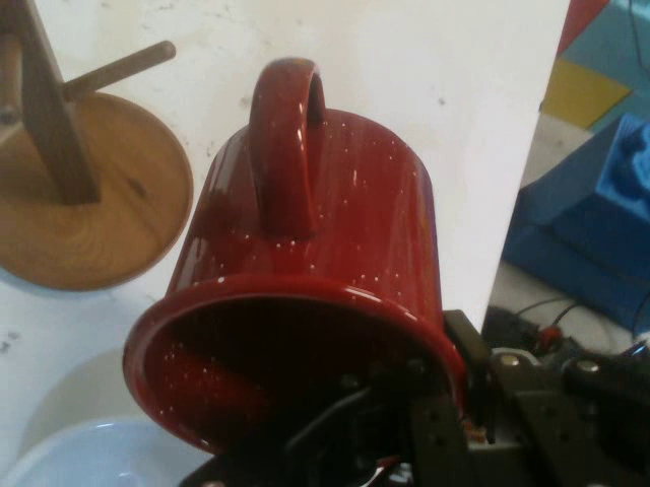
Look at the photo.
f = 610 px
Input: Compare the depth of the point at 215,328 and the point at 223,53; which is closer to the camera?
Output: point at 215,328
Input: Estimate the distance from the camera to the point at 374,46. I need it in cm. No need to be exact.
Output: 53
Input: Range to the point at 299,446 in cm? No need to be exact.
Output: 11
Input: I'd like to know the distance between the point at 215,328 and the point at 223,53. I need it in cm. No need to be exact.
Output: 35
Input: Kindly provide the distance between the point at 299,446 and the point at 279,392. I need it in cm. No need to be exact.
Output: 9
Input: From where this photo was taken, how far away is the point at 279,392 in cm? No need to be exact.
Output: 21
